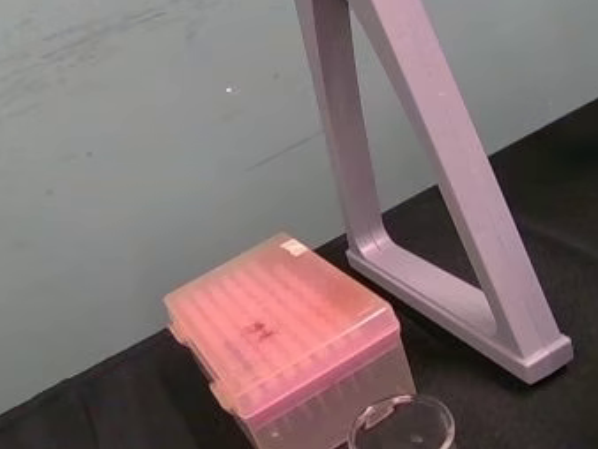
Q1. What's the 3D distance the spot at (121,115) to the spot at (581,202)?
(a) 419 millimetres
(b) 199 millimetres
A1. a

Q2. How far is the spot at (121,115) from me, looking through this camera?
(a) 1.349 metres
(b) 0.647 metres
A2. b

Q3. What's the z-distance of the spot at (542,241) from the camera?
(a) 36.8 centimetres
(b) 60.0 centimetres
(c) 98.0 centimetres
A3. a

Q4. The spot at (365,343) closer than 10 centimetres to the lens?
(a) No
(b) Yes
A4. a

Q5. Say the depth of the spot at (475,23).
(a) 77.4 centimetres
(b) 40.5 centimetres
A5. a

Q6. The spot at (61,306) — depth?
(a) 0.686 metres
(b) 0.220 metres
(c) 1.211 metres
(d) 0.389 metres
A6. a

